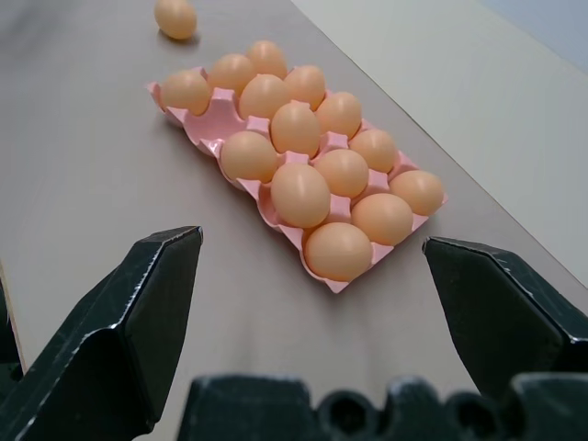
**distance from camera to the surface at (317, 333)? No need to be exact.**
About 23 centimetres.

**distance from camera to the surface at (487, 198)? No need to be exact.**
About 34 centimetres.

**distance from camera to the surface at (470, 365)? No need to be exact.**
About 8 centimetres.

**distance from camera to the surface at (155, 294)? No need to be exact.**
About 7 centimetres.

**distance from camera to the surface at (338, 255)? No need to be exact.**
About 22 centimetres.

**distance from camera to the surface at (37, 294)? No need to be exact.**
About 21 centimetres.

